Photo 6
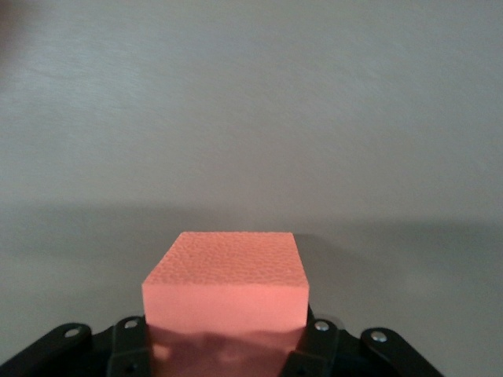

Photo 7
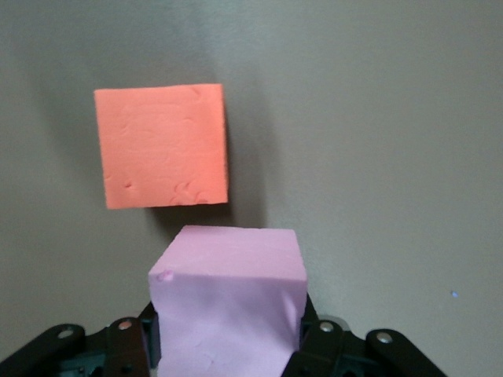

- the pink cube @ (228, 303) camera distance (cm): 12
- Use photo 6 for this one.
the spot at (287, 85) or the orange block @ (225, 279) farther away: spot at (287, 85)
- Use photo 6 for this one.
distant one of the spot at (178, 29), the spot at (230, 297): spot at (178, 29)
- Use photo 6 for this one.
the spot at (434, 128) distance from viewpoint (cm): 17
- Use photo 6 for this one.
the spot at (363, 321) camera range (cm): 19
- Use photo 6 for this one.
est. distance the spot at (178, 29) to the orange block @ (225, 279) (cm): 14
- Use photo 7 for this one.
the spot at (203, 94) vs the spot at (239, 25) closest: spot at (203, 94)
